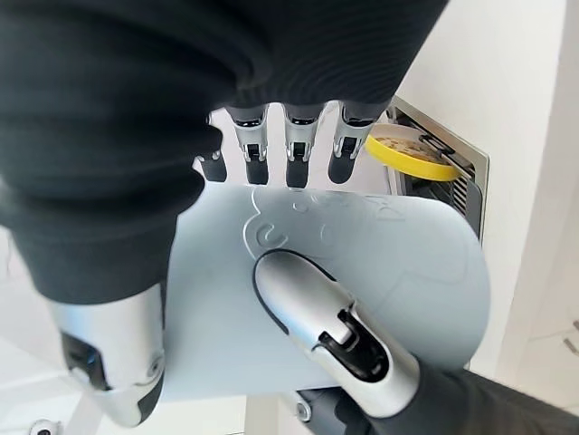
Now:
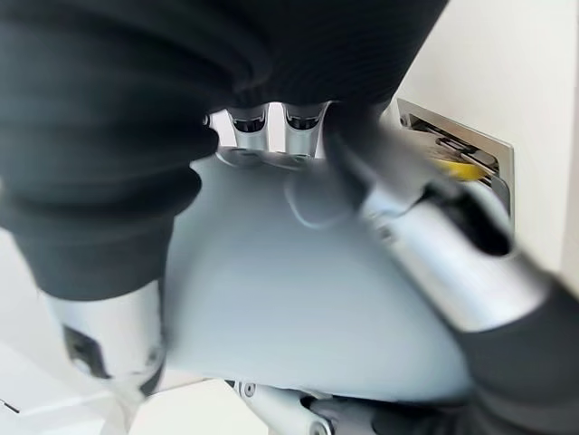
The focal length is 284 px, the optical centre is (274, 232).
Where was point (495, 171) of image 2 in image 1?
[471, 176]
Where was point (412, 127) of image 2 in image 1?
[397, 120]
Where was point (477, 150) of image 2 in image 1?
[456, 153]
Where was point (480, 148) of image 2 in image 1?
[459, 152]
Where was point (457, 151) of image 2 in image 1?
[438, 151]
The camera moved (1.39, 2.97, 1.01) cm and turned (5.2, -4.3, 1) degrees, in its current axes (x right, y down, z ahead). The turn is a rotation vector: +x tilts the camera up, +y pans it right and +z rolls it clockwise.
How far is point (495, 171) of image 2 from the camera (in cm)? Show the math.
Match in image 1: (471, 176)
Lens distortion: small
With the camera's turn undone = (471, 176) rotated by (-5.2, 4.3, -1) degrees = (500, 196)
Shift in y = 196 − 171 = 25 px
Pixels from centre = 196 − 232 = -36 px
Depth = (focal length × move down − pixels from centre × move ahead) ÷ shift = (284 × 2.97 − (-36) × 1.01) ÷ 25 = (843.48 − (-36.36)) ÷ 25 = 879.84 ÷ 25 = 35.2 cm
